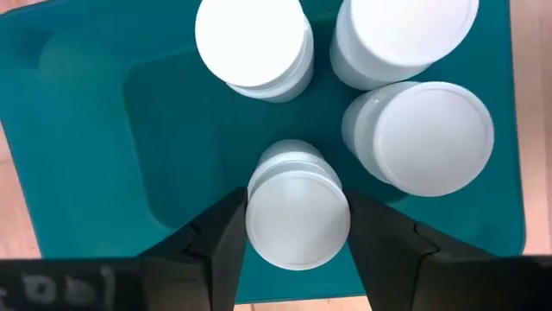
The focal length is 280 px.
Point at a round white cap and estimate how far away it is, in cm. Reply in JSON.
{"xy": [250, 30], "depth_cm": 9.8}
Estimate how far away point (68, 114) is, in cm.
13.8
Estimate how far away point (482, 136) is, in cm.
9.7
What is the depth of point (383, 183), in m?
0.162
